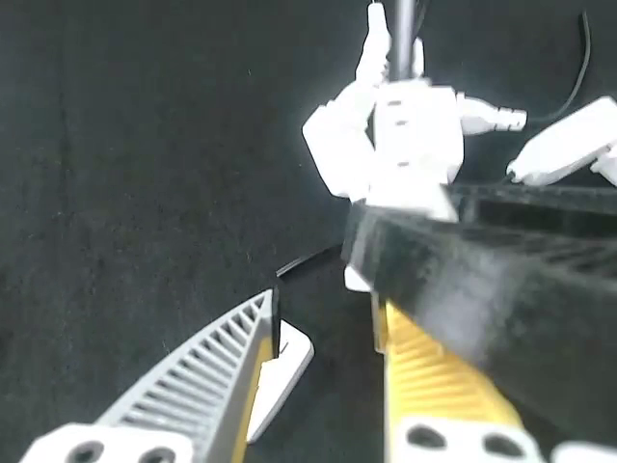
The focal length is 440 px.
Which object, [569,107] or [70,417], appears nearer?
[70,417]

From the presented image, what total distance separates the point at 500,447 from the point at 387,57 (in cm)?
20.3

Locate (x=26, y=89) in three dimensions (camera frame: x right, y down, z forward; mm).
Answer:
(-190, -96, 307)

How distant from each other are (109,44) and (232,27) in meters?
0.091

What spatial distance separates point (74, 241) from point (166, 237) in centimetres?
5.3

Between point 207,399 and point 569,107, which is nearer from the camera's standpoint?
point 207,399

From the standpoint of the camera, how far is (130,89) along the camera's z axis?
0.299m

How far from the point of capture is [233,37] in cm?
31.3

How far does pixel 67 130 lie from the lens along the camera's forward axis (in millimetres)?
287

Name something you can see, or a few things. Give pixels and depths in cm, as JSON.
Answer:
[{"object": "white socket block", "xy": [415, 134], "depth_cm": 22.2}]

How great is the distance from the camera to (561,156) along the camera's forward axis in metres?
0.220

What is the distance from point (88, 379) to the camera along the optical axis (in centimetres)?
21.5

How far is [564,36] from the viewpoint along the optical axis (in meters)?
0.288

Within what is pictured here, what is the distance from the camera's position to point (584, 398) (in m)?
0.056

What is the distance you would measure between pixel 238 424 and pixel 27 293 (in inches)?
7.85

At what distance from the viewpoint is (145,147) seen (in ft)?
0.906

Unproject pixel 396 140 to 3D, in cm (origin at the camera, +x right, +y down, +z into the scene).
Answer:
(5.0, -4.3, 22.1)

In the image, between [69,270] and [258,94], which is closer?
[69,270]
